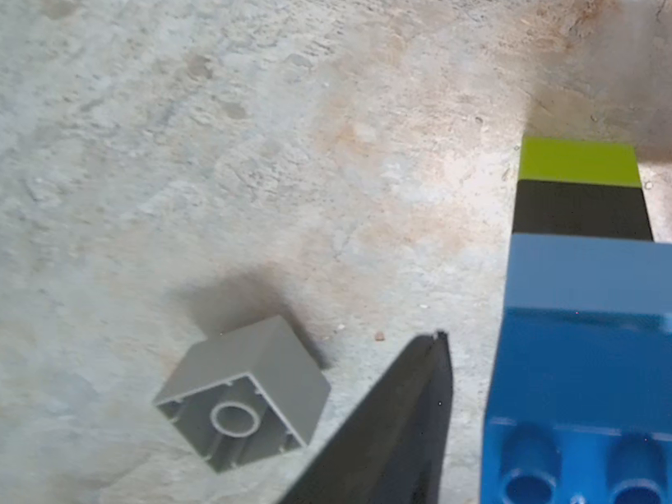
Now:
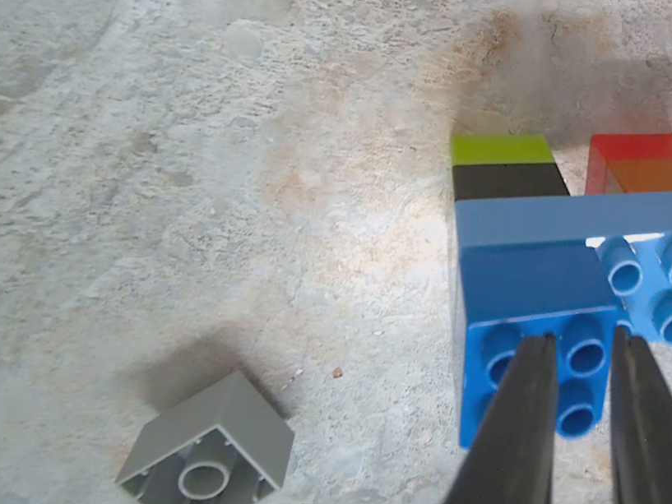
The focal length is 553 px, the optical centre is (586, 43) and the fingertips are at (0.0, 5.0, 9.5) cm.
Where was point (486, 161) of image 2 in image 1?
[556, 177]
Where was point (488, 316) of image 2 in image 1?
[516, 413]
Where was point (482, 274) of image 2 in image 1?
[522, 351]
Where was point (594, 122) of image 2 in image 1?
out of view
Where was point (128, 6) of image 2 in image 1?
out of view
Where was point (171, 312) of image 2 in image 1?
[220, 242]
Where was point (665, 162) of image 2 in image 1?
out of view
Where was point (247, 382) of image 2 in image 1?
[288, 328]
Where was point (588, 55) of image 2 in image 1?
out of view
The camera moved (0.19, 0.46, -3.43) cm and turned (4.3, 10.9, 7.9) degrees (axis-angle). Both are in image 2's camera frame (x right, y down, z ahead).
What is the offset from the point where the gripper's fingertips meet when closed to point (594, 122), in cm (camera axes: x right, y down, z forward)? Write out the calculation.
Match in image 1: out of view, so can't triangulate
Depth by eye ≈ 18.7 cm
Right of the camera ≈ 0.3 cm
Down from the camera ≈ 2.5 cm
Offset = (right, down, depth) - fingertips = (0.3, 2.5, 18.7) - (0.0, 5.0, 9.5) = (0.3, -2.5, 9.2) cm
Between the fingers? no
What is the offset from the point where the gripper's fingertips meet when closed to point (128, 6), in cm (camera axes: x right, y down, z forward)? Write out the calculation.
Match in image 1: out of view, so can't triangulate
Depth by eye ≈ 14.2 cm
Right of the camera = (x - centre x) * depth / focal length = (128 - 586) * 14.2 / 553 = -11.8 cm
Down from the camera = (y - centre y) * depth / focal length = (6 - 43) * 14.2 / 553 = -1.0 cm
Offset = (right, down, depth) - fingertips = (-11.8, -1.0, 14.2) - (0.0, 5.0, 9.5) = (-11.8, -6.0, 4.7) cm
Between the fingers? no
